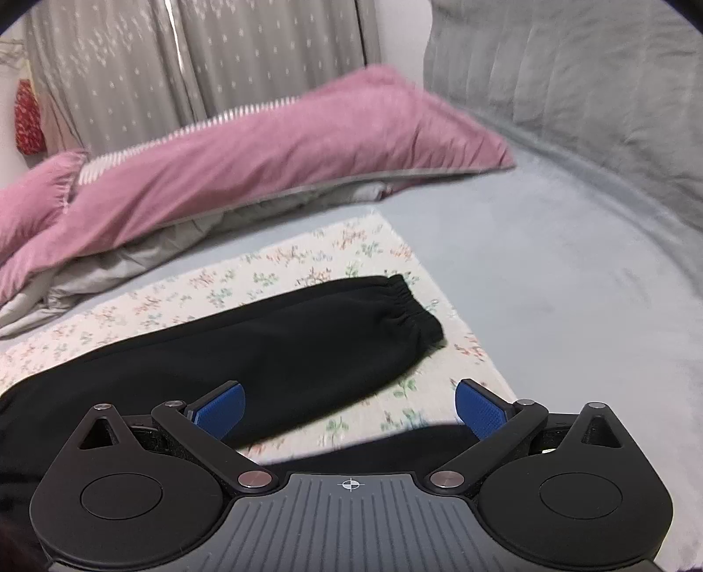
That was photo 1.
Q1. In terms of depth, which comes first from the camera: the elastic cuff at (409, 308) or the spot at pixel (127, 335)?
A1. the elastic cuff at (409, 308)

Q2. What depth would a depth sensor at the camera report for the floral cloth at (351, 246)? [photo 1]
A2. 500 mm

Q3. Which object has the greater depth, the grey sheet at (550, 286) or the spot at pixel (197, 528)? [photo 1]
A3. the grey sheet at (550, 286)

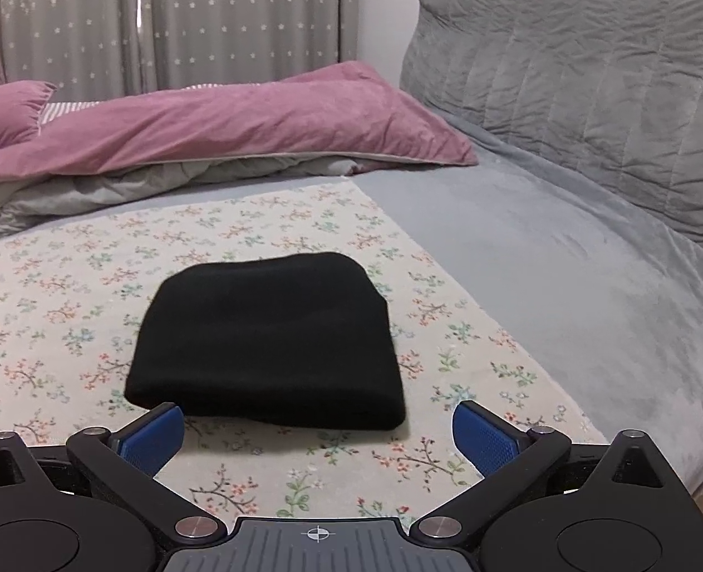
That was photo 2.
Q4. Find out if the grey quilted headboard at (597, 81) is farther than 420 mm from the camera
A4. yes

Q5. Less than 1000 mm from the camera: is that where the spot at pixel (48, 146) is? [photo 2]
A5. yes

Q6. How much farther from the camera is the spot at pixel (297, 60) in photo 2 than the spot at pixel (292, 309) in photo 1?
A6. 1743 mm

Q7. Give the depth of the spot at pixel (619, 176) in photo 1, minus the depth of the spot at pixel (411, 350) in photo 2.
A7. 73 mm

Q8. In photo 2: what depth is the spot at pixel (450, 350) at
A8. 421 mm

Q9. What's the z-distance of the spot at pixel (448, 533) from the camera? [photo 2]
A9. 55 mm

